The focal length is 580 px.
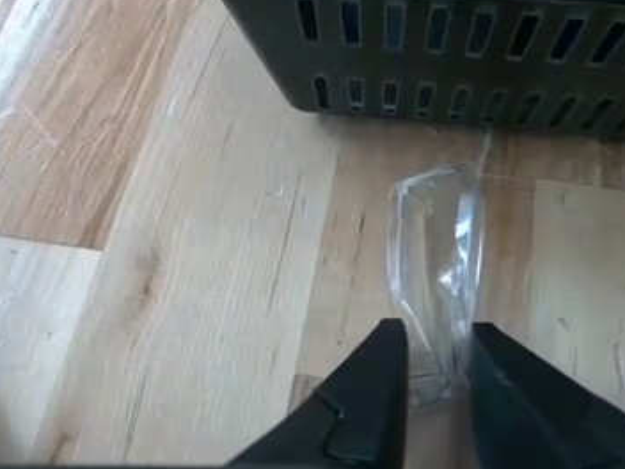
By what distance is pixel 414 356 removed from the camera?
0.354 feet

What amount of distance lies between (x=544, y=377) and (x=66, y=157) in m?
0.109

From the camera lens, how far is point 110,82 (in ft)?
0.462

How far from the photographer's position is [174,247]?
0.401 feet

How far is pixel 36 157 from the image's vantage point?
0.134 metres

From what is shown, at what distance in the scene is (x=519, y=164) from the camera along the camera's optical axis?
0.123m

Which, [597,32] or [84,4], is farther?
[84,4]

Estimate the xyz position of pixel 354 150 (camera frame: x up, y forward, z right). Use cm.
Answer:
(1.9, 12.8, 1.0)

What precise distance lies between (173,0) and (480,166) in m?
0.087

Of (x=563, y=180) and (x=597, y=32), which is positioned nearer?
(x=597, y=32)

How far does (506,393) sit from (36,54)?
0.132m

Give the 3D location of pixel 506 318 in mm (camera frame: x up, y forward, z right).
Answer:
(-17, 110, 39)

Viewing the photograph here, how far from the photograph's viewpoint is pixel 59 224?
0.415ft

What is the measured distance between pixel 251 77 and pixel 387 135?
3.5 cm

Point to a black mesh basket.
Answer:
(522,41)

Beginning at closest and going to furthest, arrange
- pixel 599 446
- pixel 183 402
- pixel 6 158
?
pixel 599 446 → pixel 183 402 → pixel 6 158

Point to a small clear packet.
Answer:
[437, 272]

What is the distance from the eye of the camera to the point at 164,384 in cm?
11.1

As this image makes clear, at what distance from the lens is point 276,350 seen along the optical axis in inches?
4.39
